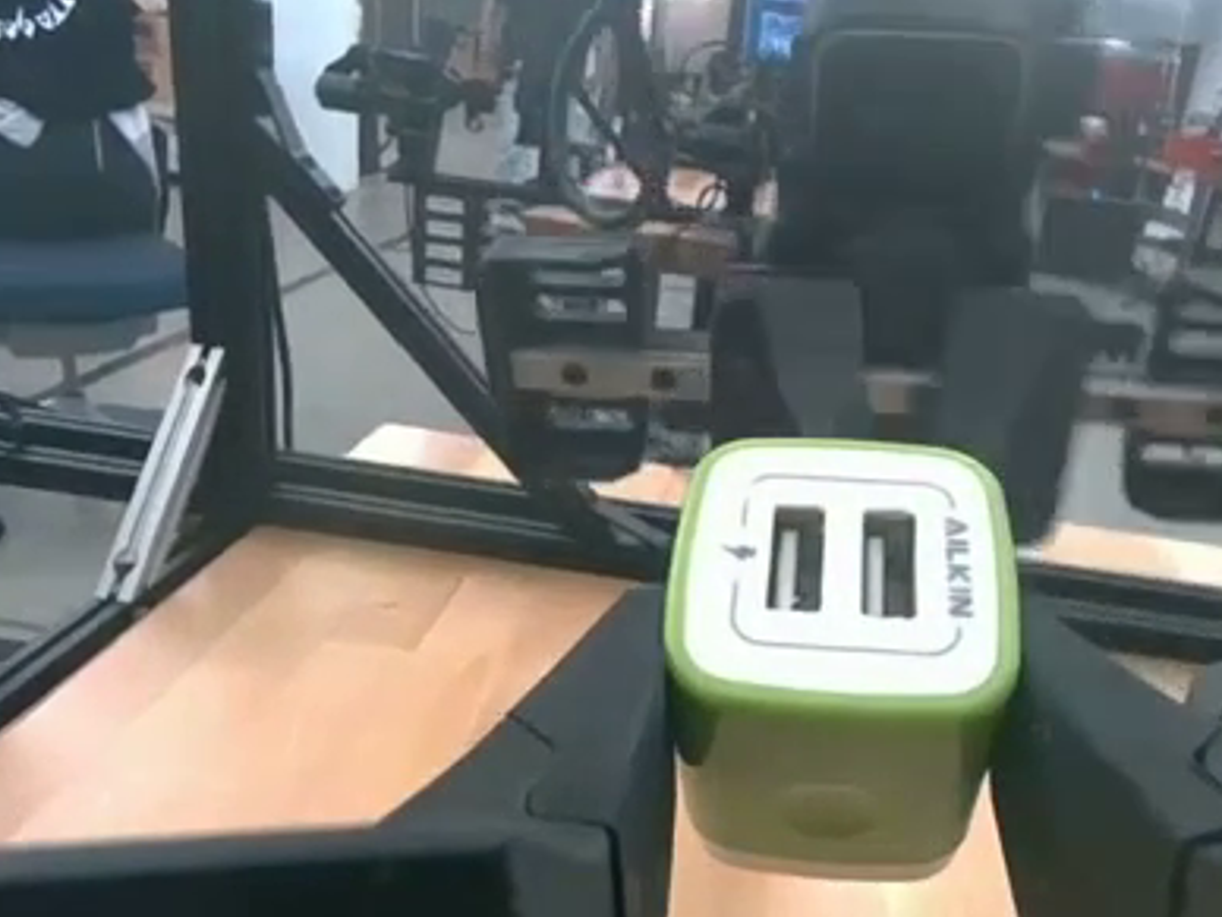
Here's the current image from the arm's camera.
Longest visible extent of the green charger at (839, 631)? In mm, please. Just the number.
46
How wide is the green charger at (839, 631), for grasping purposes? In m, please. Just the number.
0.030
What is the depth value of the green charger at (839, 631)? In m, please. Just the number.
0.091
